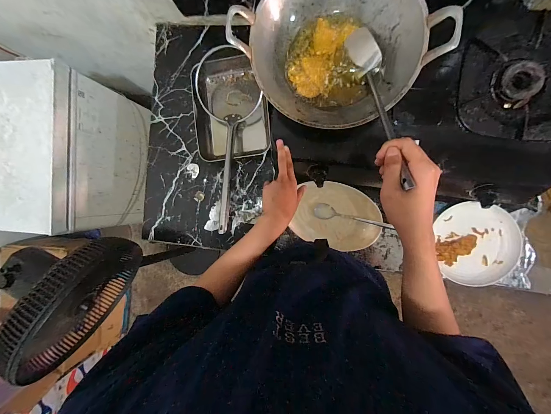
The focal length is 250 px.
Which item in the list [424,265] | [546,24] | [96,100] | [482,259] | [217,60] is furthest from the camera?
[96,100]

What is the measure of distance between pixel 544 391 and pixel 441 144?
1.871 meters

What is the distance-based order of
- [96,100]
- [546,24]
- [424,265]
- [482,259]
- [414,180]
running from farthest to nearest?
[96,100] > [482,259] > [546,24] > [424,265] > [414,180]

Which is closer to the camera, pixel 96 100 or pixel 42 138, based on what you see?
pixel 42 138

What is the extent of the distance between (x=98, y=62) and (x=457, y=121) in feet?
4.247

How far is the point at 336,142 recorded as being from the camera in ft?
2.167

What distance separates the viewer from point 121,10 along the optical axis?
661 millimetres

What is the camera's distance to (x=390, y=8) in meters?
0.447

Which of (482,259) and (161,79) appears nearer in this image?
(482,259)

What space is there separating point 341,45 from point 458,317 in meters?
1.644

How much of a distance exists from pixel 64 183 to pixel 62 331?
1.312ft

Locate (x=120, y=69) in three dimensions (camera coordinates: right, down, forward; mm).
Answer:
(-668, -589, 1080)

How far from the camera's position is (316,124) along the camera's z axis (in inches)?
17.13

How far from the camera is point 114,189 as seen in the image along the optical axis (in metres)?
0.916

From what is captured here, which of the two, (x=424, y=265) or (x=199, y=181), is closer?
(x=424, y=265)

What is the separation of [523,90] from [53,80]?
1.098 m

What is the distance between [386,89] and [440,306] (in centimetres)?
36.9

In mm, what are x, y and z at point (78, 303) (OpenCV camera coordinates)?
(-471, 230, 599)

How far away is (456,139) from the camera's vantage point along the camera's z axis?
50.2cm

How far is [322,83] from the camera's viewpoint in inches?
19.40

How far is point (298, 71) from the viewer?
495 millimetres

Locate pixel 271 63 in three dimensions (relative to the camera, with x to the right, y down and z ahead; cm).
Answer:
(-0.7, -27.5, 48.2)

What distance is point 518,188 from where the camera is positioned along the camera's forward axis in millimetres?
528
